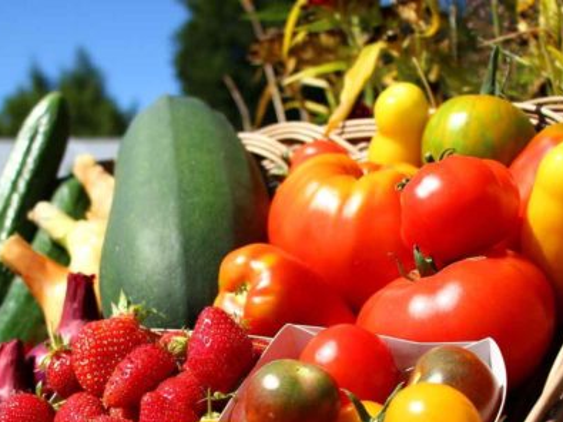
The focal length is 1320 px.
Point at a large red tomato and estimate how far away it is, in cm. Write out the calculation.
Position in the image: (472, 308)
Edge pixels: (367, 302), (553, 314)
Size in the image = √((553 - 367)² + (314 - 302)²) = 186 px
Real size ≈ 7.3 cm
Distance from the camera = focal length × real size / size in the image = 1320 × 7.3 / 186 = 51.8 cm
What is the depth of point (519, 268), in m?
0.522
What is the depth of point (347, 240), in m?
0.595
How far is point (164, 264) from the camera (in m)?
0.650
